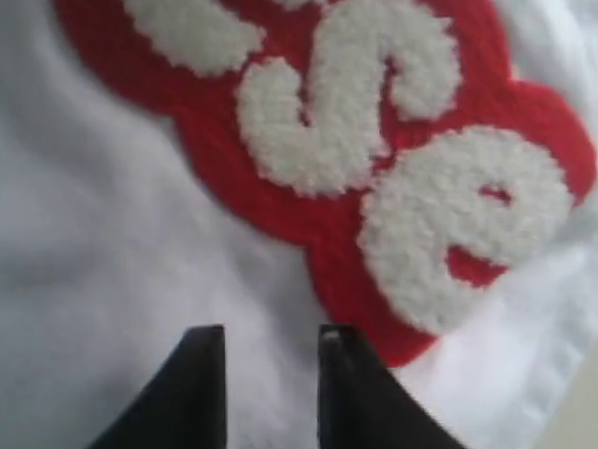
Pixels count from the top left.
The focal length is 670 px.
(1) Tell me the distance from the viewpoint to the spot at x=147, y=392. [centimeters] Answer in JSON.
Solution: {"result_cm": 9.1}
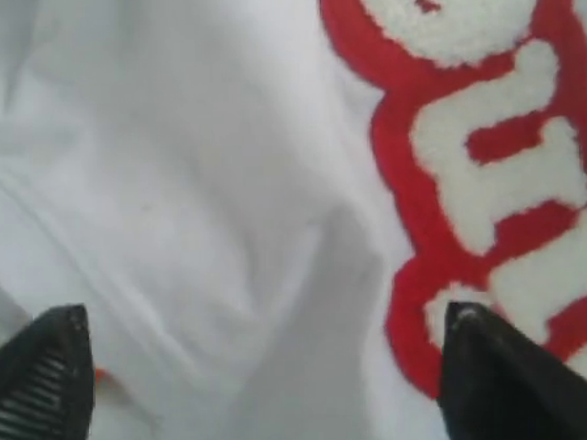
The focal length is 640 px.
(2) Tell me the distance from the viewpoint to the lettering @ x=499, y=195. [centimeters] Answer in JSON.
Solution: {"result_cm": 18.6}
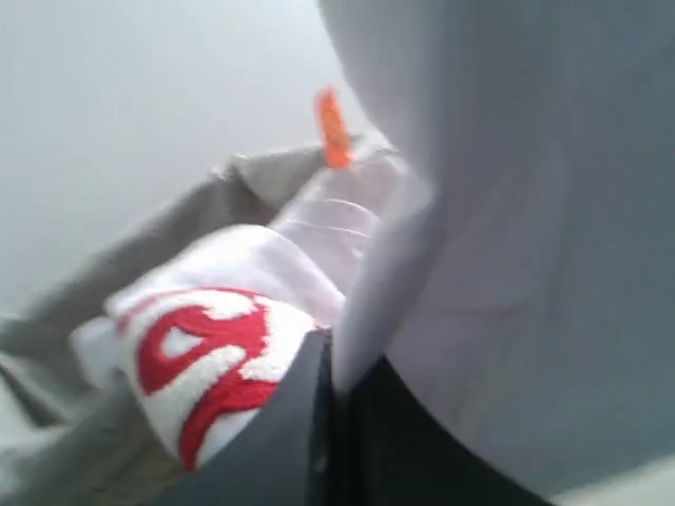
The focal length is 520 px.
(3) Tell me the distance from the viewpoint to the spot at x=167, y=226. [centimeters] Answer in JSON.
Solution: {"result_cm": 54.3}
